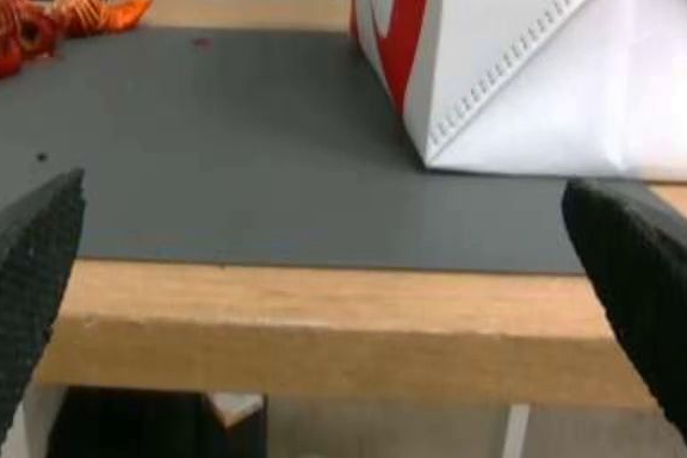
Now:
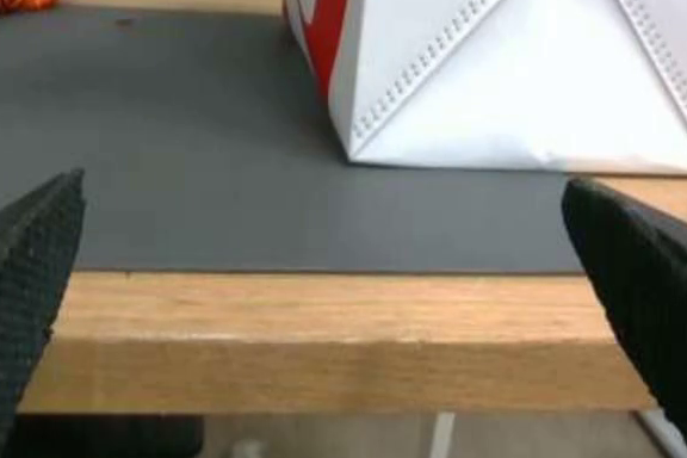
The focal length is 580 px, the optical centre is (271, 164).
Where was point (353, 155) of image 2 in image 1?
[429, 161]
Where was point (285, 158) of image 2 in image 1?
[363, 165]
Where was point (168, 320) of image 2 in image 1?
[263, 308]
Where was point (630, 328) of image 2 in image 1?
on the gripper
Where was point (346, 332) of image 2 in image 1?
[431, 324]
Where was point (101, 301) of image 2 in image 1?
[201, 289]
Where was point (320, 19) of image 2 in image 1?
[395, 32]
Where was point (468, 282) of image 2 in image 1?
[548, 282]
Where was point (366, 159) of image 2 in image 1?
[442, 165]
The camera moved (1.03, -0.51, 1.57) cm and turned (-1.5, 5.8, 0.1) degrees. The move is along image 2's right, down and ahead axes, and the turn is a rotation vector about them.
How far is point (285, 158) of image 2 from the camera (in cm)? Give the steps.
Same point in image 1: (363, 165)
Lens distortion: small
Without the rotation = (363, 165) rotated by (1.5, -5.8, -0.1) degrees = (304, 150)
Parallax in x = 304 − 285 = 19 px
Pixels from centre = 304 − 271 = 33 px
Depth = (focal length × move right − pixels from centre × move ahead) ÷ parallax = (580 × 1.03 − 33 × 1.57) ÷ 19 = (597.4 − 51.81) ÷ 19 = 545.59 ÷ 19 = 28.7 cm
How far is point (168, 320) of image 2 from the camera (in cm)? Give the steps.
Same point in image 1: (263, 308)
Lens distortion: small, but non-square pixels can throw off triangulation
Depth by eye ≈ 18.9 cm
